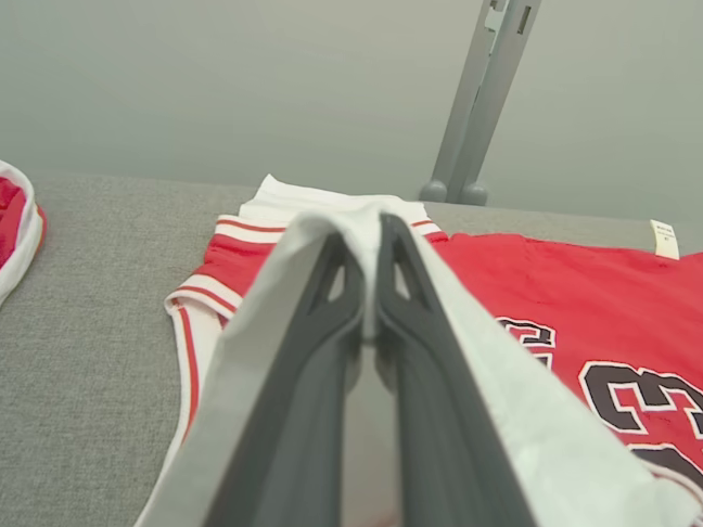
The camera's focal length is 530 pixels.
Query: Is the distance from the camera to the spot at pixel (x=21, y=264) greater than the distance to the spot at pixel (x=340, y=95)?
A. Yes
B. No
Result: B
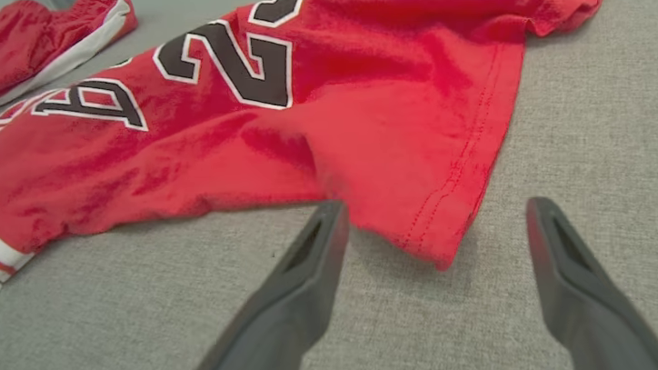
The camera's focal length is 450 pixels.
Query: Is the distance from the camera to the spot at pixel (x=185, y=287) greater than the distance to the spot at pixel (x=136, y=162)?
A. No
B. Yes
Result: A
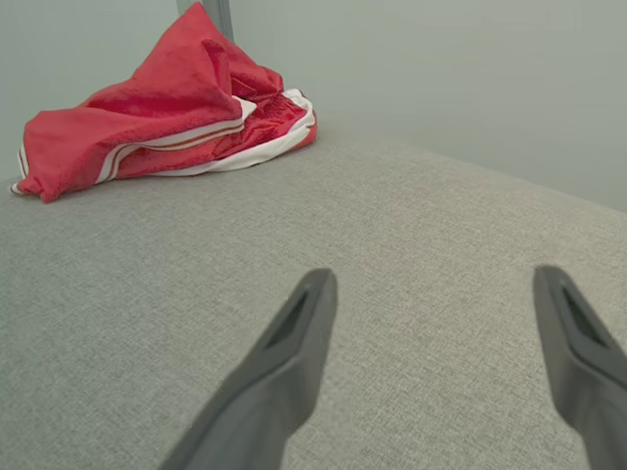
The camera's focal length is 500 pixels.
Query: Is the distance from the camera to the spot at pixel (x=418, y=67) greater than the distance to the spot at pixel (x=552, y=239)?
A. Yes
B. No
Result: A
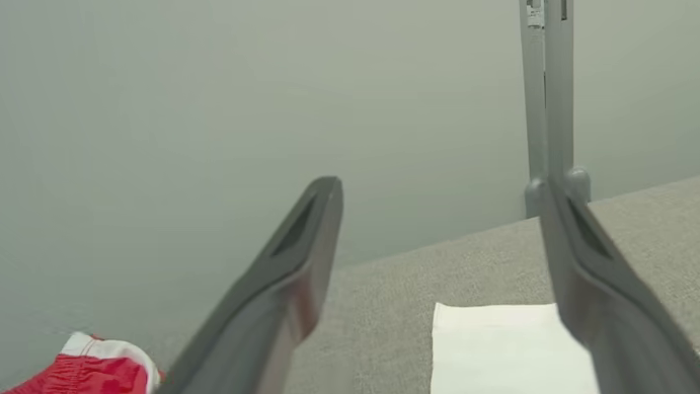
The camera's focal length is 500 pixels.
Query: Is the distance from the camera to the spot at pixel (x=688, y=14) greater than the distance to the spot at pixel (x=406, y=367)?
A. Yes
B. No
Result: A
